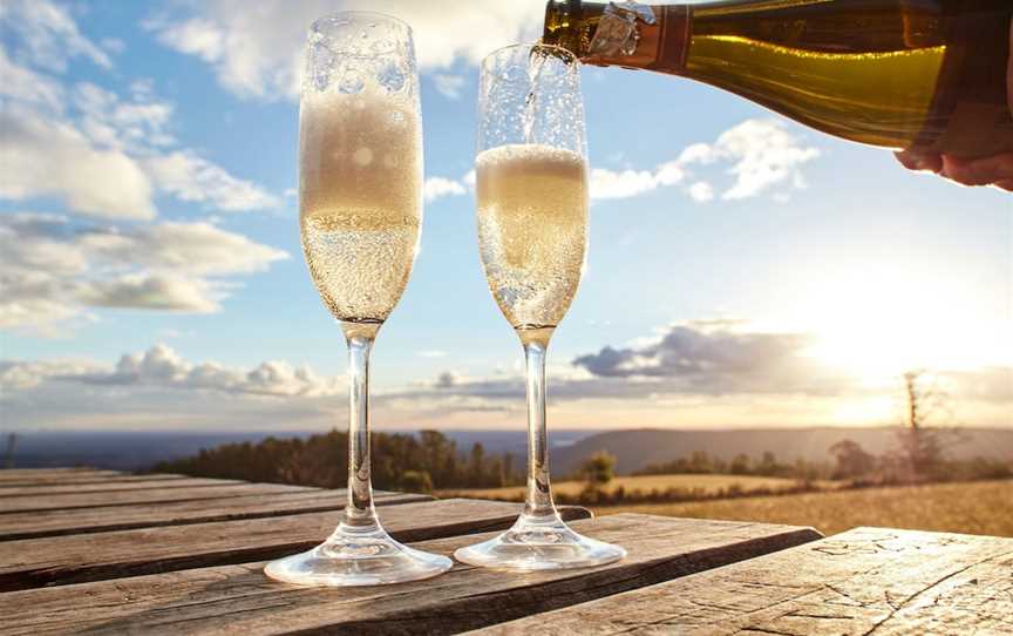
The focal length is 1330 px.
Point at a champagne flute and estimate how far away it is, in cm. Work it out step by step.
Pixel: (358, 256)
Opposite edges: (358, 584), (362, 12)
Size in the image = sqrt((362 - 358)^2 + (584 - 12)^2) = 572 px
Real size ≈ 22.6 cm
Distance from the camera = focal length * real size / size in the image = 1330 * 22.6 / 572 = 52.5 cm
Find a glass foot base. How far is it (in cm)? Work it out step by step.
Pixel: (358, 562)
Opposite edges: (264, 569), (449, 560)
Size in the image = sqrt((449 - 264)^2 + (569 - 560)^2) = 185 px
Real size ≈ 6.7 cm
Distance from the camera = focal length * real size / size in the image = 1330 * 6.7 / 185 = 48.2 cm
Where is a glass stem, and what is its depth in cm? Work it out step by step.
Pixel: (359, 437)
Opposite edges: (359, 336), (361, 528)
Size in the image = sqrt((361 - 359)^2 + (528 - 336)^2) = 192 px
Real size ≈ 7.3 cm
Distance from the camera = focal length * real size / size in the image = 1330 * 7.3 / 192 = 50.6 cm
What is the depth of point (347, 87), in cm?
52.6
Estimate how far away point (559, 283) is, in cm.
56.0
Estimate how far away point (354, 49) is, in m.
0.53
